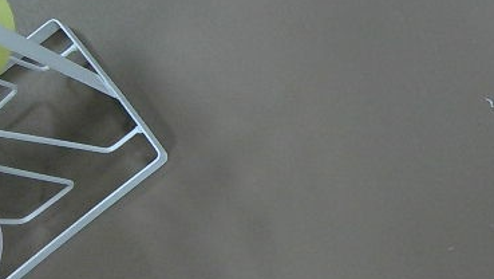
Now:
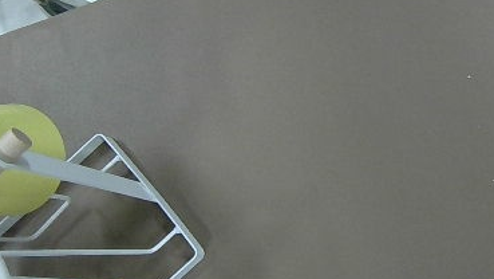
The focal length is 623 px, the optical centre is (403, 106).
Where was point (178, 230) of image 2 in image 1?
[140, 129]
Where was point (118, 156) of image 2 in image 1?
[75, 45]
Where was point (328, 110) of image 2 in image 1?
[312, 13]
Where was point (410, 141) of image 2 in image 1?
[399, 52]
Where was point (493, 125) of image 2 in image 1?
[489, 41]
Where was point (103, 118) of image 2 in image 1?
[58, 5]
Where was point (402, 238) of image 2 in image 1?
[384, 153]
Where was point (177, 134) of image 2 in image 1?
[142, 27]
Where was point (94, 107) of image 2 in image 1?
out of view
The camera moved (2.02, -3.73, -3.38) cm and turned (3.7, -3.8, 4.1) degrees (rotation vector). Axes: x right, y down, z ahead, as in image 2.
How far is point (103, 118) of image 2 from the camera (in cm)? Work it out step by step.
Match in image 1: (58, 5)
Lens distortion: small
Corrected for the turn = (58, 5) rotated by (-3.7, 3.8, -4.1) degrees = (108, 71)
Shift in y = 71 − 118 = -47 px
Pixels from centre = 71 − 106 = -35 px
Depth = (focal length × move down − pixels from centre × move ahead) ÷ shift = (623 × (-3.73) − (-35) × (-3.38)) ÷ (-47) = (-2323.79 − 118.3) ÷ (-47) = -2442.09 ÷ (-47) = 52.0 cm
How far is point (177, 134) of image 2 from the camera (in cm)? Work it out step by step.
Match in image 1: (142, 27)
Lens distortion: small
Corrected for the turn = (142, 27) rotated by (-3.7, 3.8, -4.1) degrees = (187, 86)
Shift in y = 86 − 134 = -48 px
Pixels from centre = 86 − 106 = -20 px
Depth = (focal length × move down − pixels from centre × move ahead) ÷ shift = (623 × (-3.73) − (-20) × (-3.38)) ÷ (-48) = (-2323.79 − 67.6) ÷ (-48) = -2391.39 ÷ (-48) = 49.8 cm
